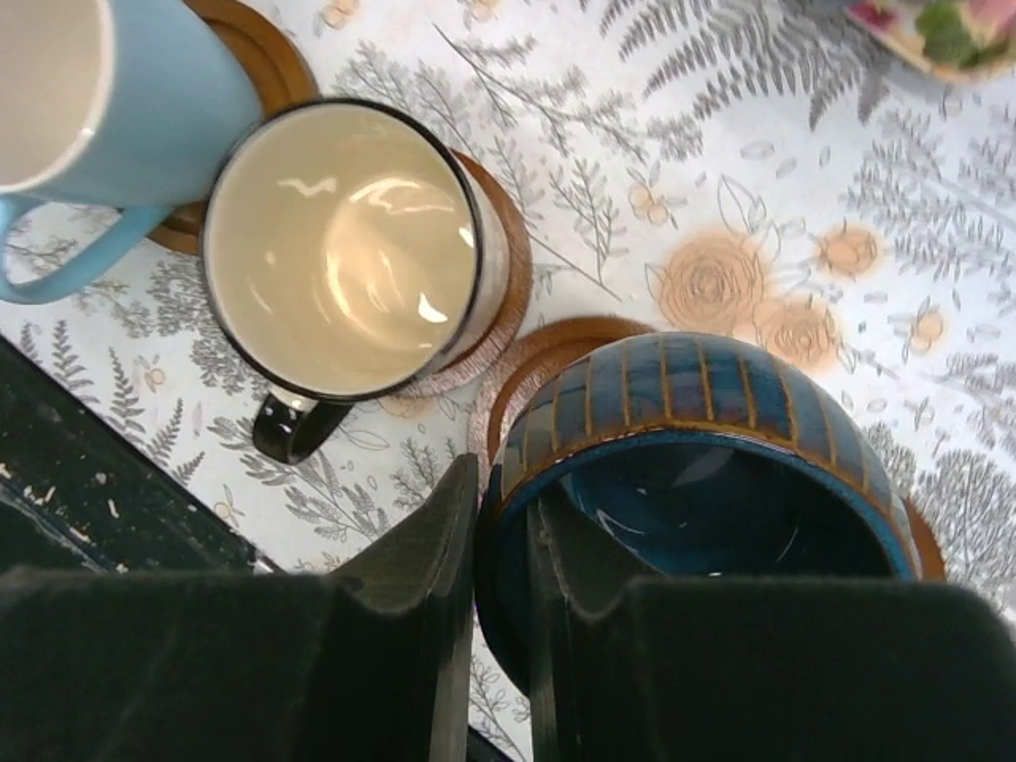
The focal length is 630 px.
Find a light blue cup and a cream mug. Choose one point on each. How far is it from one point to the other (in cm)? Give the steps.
Light blue cup: at (124, 99), depth ≈ 17.6 cm
Cream mug: at (354, 245), depth ≈ 26.1 cm
Offset across the image ≈ 5.0 cm
Depth offset = 26.1 - 17.6 = 8.5 cm
Straight-line distance = √(offset across the image² + depth offset²) = √(5.0² + 8.5²) = 9.9 cm
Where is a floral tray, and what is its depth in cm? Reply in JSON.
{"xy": [961, 40], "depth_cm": 23.1}
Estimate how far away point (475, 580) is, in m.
0.117
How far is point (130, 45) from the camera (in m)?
0.173
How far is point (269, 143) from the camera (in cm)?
18.5
